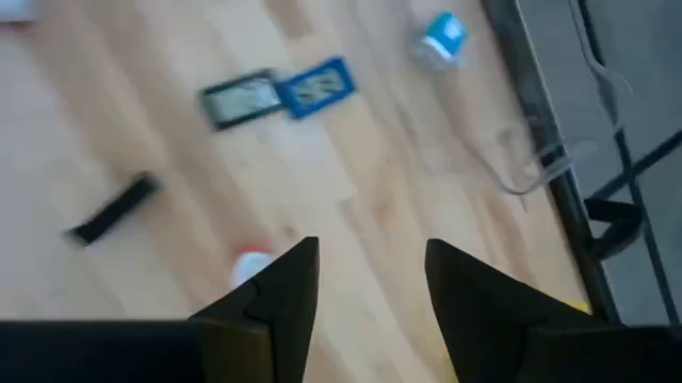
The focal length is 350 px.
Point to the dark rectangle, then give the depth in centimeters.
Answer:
(240,98), 28.2 centimeters

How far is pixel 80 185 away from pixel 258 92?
15.3 cm

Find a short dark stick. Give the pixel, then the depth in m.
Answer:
(112, 209), 0.238 m

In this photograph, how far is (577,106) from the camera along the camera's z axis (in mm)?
395

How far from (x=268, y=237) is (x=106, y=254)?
12.5cm

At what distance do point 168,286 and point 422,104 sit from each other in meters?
0.290

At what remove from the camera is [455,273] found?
0.083 meters

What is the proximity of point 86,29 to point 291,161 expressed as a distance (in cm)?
18.0

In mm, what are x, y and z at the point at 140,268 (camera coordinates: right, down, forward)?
(-162, 60, 276)

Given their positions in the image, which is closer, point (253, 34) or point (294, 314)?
point (294, 314)

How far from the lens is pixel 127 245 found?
0.272 metres

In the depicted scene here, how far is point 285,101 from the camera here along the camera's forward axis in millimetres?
294

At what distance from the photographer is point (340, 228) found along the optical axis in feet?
1.093

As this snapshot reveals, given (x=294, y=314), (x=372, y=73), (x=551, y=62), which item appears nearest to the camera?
(x=294, y=314)

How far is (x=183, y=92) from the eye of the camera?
27.8 cm

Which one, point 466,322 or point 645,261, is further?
point 645,261

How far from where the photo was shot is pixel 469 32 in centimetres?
36.8

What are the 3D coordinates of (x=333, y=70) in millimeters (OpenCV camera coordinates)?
(-8, -109, 307)

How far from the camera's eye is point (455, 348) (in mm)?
85

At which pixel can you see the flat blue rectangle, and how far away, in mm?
(318,85), 303 mm
